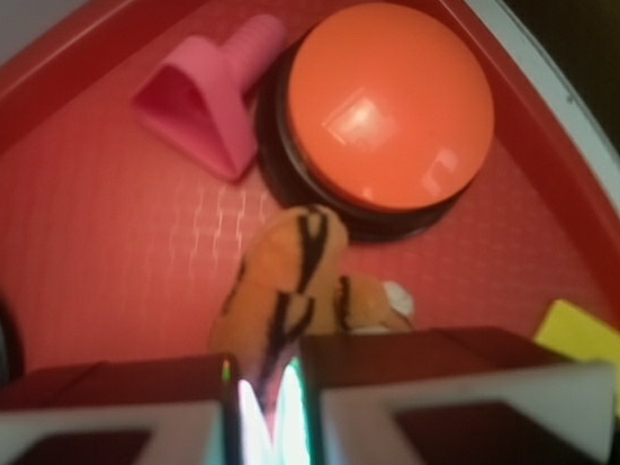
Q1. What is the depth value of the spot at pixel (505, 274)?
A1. 16.6 centimeters.

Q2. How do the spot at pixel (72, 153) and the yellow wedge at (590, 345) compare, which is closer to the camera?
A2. The spot at pixel (72, 153).

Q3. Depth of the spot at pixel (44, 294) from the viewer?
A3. 12.8 centimeters.

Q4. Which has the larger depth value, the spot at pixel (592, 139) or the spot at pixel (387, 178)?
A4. The spot at pixel (592, 139).

